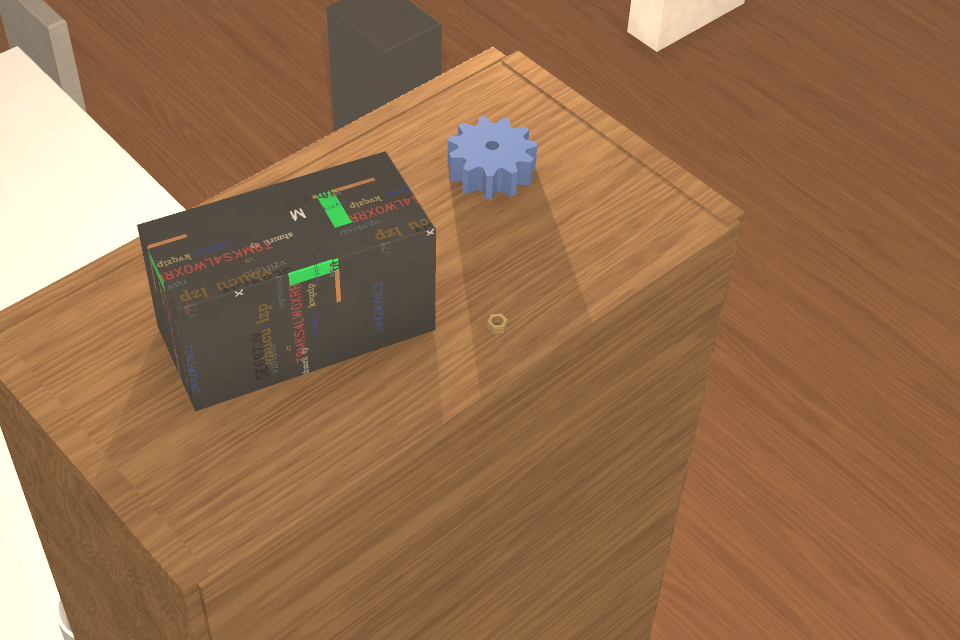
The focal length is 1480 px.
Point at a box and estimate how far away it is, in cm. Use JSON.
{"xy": [291, 278], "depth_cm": 71.5}
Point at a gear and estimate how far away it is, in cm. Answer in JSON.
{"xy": [491, 157], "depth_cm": 85.9}
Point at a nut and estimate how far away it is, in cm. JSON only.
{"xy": [497, 319], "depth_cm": 79.7}
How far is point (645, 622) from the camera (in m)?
1.18
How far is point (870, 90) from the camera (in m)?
3.29
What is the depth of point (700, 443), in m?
2.62
